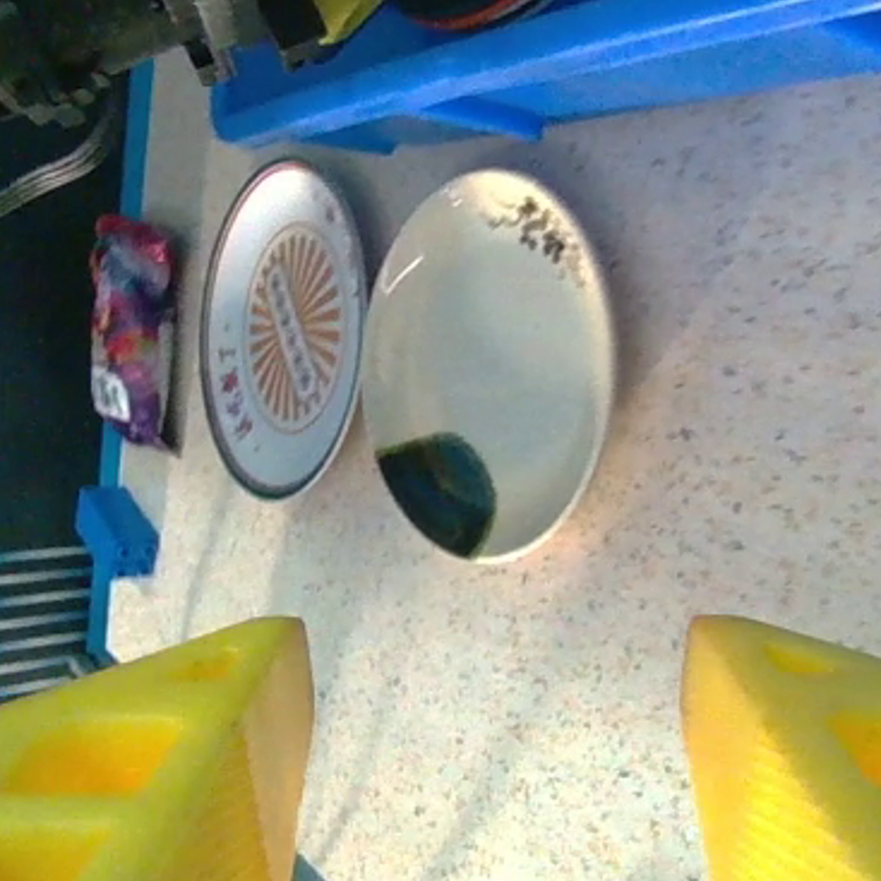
Q: left or right of the jaws: the sunburst-patterned plate at <282, 318>
A: Left
Q: If we only count the gripper's forward direction, how far is the sunburst-patterned plate at <282, 318> from the fingertips? A rough figure will do. Don't use digits.
A: Thirty-nine centimetres
